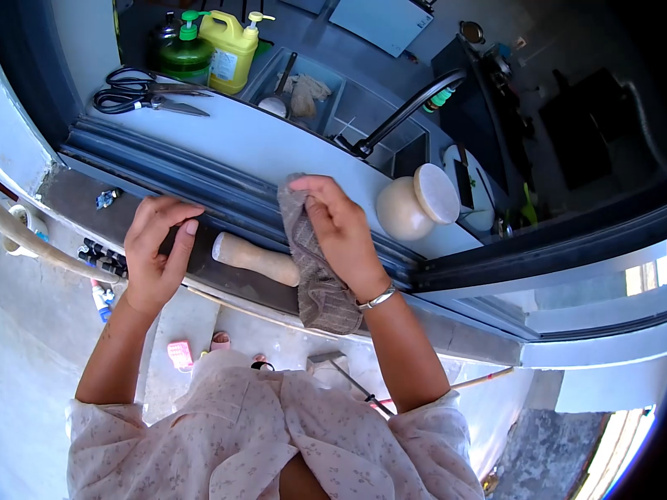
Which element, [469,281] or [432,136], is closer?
[469,281]

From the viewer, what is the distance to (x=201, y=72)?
1.316 ft

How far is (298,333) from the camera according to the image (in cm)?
138.1

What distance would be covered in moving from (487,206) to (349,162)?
2.818 feet

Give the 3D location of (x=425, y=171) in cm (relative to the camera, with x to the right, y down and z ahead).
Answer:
(13.4, -11.0, 34.0)

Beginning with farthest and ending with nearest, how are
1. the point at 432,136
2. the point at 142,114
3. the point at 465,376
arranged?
the point at 465,376 → the point at 432,136 → the point at 142,114

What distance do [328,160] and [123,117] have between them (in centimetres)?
33.3

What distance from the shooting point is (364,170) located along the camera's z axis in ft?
1.408

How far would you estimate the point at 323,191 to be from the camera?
27.7cm

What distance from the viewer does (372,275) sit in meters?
0.278

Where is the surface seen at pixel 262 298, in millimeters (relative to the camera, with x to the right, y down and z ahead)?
(-95, 67, 336)

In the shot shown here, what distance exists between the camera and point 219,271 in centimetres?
32.0

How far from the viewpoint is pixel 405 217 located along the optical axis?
1.233 feet

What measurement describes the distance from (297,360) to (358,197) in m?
1.215

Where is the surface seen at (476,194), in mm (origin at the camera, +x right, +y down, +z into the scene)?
(603, -224, 940)

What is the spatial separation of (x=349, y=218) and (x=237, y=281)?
0.565 ft

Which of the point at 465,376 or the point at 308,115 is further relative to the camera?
the point at 465,376

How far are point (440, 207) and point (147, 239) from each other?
35.0 cm

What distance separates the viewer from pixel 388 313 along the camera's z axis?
11.03 inches

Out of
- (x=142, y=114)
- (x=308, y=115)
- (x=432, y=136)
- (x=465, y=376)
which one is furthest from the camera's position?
(x=465, y=376)

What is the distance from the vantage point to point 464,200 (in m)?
0.885

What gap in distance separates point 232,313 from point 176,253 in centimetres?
109.8

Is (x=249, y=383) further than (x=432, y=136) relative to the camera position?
No
